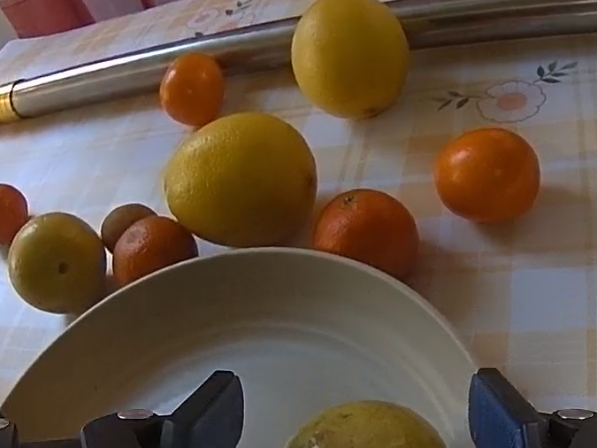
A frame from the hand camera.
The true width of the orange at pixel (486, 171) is 0.04 metres.
